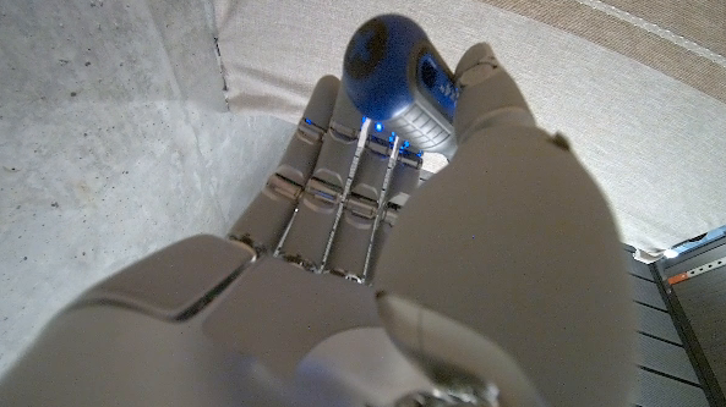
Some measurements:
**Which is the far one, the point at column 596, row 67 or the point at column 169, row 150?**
Probably the point at column 169, row 150.

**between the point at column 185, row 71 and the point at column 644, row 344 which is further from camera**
The point at column 644, row 344.

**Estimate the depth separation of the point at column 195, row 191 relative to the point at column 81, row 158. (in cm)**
Just about 34.3 cm.

